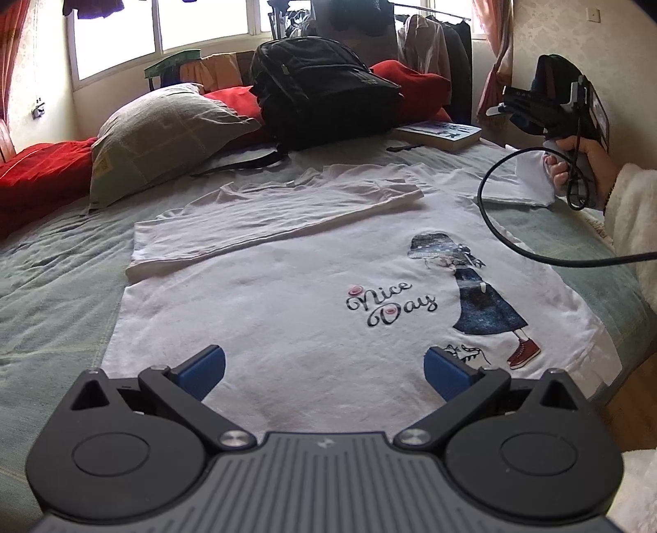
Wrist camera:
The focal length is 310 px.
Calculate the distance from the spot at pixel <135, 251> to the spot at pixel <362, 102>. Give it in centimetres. approx. 57.8 cm
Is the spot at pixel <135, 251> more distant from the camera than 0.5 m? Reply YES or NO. NO
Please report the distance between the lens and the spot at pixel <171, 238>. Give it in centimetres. approx. 37.9 cm
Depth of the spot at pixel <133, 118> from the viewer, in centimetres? approx. 62.3 cm
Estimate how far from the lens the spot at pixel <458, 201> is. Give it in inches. approx. 15.8 in
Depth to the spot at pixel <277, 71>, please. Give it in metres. approx. 0.609 m
